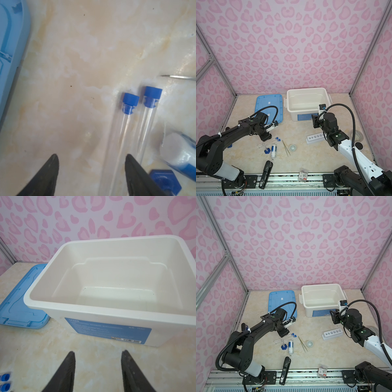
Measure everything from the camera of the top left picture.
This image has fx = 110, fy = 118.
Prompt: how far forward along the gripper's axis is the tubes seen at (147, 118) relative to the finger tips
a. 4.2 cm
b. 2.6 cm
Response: a.

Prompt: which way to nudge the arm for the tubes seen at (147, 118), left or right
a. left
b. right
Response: b.

